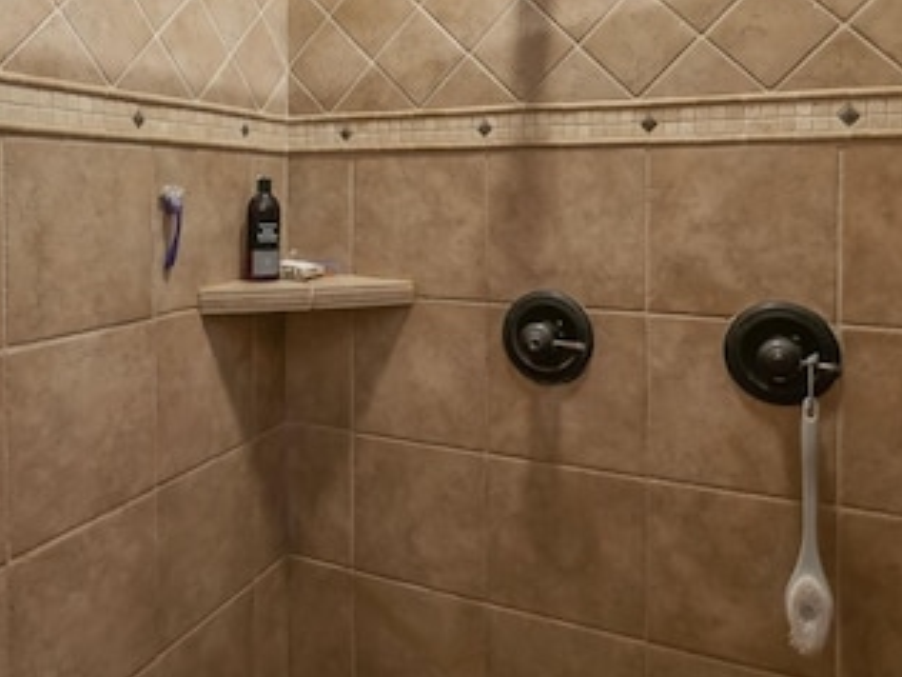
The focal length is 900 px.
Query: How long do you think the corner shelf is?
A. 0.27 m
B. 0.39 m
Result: B
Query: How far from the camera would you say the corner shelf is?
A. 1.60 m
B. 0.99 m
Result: A
